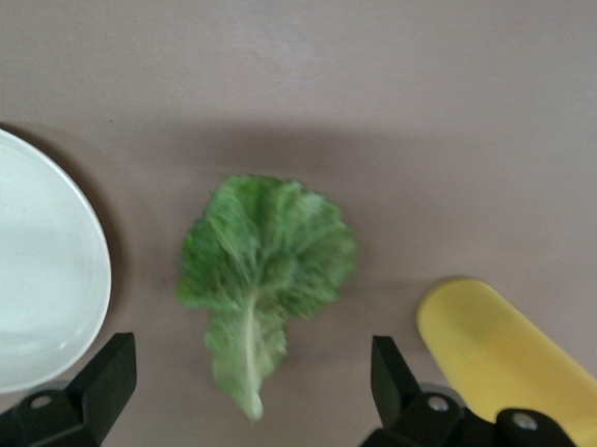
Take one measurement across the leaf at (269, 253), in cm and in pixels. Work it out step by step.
Physical size ~ 14.0 cm
Edge pixels: (209, 348), (310, 191)
Size in pixels = sqrt((310 - 209)**2 + (348 - 191)**2) = 187 px
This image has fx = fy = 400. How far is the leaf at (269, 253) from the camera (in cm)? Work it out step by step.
Distance from the camera = focal length * physical size / size in pixels = 400 * 14.0 / 187 = 29.9 cm
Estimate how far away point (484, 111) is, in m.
0.270
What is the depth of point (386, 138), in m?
0.274
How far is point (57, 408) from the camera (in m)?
0.104
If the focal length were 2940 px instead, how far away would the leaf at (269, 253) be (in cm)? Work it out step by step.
Distance from the camera = focal length * physical size / size in pixels = 2940 * 14.0 / 187 = 220.1 cm
